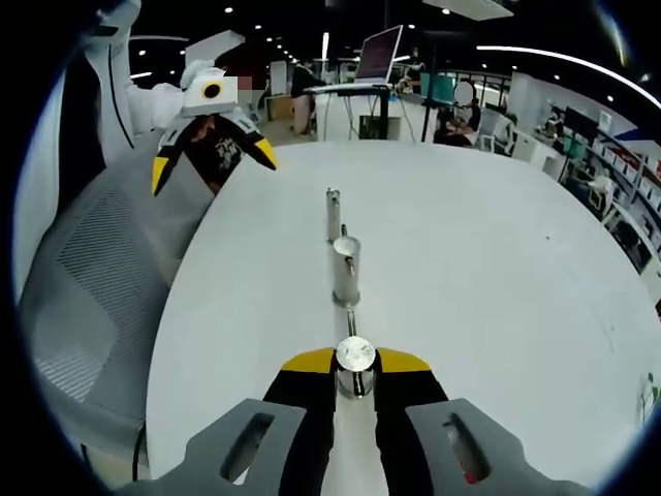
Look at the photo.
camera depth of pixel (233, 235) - 10.4 in.
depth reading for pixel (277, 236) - 10.3 in.
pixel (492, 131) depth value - 73.9 in.
